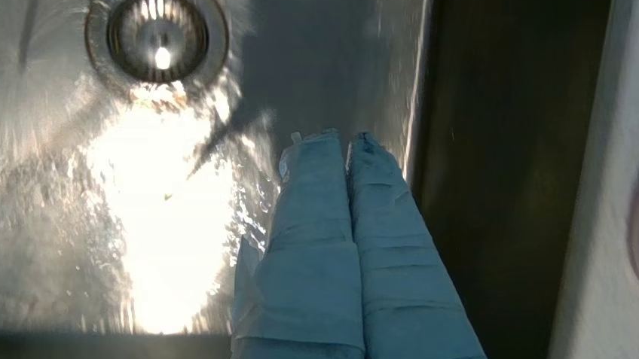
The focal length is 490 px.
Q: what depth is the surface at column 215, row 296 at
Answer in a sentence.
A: The surface at column 215, row 296 sits about 45.2 centimetres away.
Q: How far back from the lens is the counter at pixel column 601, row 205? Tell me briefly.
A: About 26.1 centimetres.
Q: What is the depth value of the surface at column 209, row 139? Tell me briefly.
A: About 43.6 centimetres.
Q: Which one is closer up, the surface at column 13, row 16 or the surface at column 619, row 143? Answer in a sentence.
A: The surface at column 619, row 143 is closer to the camera.
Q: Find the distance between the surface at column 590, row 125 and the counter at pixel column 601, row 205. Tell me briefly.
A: Roughly 4.3 centimetres.
